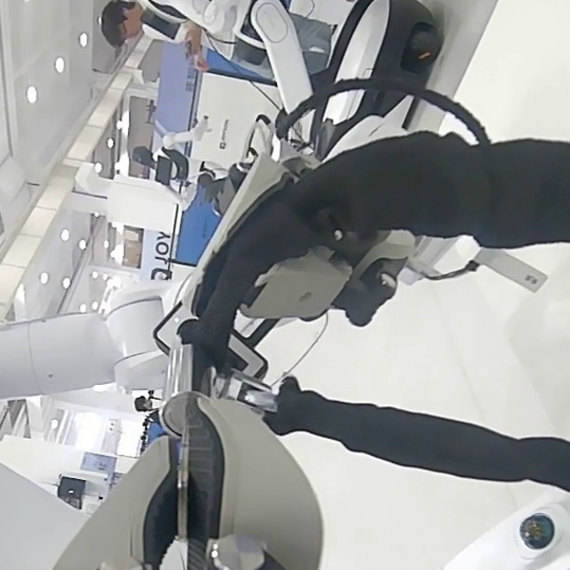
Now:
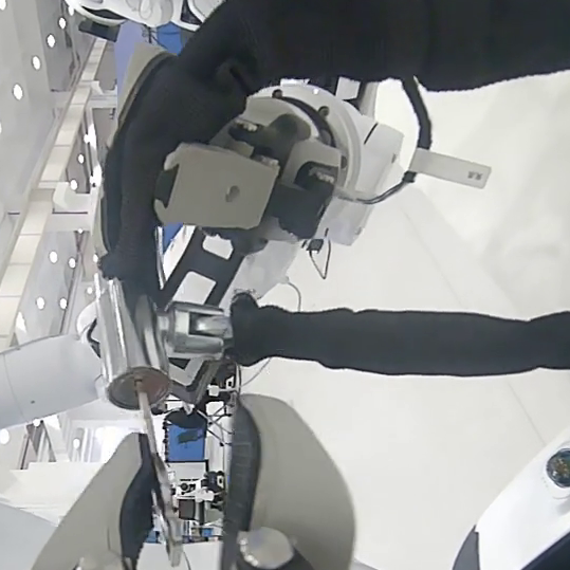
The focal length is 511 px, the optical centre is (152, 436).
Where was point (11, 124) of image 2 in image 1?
[46, 95]
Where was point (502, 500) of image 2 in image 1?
[471, 551]
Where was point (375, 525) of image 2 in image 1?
[337, 556]
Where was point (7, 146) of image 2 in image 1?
[39, 116]
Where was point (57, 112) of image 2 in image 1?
[95, 93]
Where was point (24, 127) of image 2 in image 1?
[59, 101]
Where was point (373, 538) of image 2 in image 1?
[333, 568]
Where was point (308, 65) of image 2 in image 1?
moved
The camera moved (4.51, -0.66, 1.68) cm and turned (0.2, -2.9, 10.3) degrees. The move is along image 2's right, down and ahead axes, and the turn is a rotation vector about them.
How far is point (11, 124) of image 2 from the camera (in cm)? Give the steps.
Match in image 1: (46, 95)
Lens distortion: too large to triangulate
Depth ≈ 606.0 cm
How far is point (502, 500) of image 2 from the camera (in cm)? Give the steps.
Match in image 1: (471, 551)
Lens distortion: too large to triangulate
Depth ≈ 72.9 cm
